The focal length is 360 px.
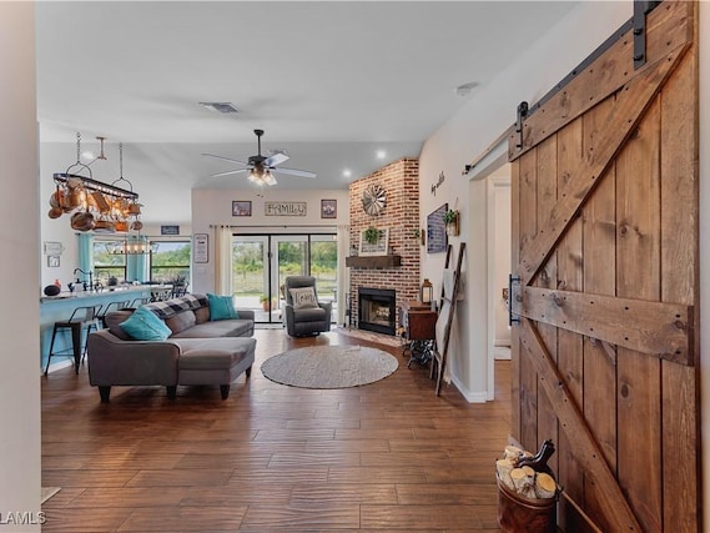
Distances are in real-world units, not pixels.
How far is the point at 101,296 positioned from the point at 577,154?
19.1 feet

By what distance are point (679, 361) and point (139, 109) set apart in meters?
4.23

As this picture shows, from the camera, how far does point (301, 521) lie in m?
1.81

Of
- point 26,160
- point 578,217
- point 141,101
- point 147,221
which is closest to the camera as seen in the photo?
point 26,160

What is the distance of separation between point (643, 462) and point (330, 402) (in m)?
2.41

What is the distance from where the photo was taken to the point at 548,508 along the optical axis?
5.20ft

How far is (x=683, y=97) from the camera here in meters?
1.11

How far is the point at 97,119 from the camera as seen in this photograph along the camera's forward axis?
3639mm

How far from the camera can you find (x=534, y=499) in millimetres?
1588

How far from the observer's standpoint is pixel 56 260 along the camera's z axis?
332 inches

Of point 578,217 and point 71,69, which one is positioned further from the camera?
point 71,69

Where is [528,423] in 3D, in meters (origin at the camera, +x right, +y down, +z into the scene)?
(0.98, 0.89, 2.01)

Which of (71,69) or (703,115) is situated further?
(71,69)

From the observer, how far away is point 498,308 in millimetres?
5313

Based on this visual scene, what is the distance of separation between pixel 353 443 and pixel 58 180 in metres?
4.71

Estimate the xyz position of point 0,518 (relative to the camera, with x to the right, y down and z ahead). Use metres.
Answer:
(-1.12, 0.80, 1.15)

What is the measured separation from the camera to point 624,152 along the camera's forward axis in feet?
4.38

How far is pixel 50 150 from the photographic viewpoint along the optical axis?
18.4 ft

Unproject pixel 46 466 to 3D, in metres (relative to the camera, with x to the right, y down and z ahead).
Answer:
(-1.96, 1.27, 2.30)

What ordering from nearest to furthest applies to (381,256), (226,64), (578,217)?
(578,217)
(226,64)
(381,256)

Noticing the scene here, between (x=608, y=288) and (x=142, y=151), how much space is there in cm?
662

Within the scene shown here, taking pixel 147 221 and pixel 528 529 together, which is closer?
pixel 528 529

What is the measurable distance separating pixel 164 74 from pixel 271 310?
5.76m
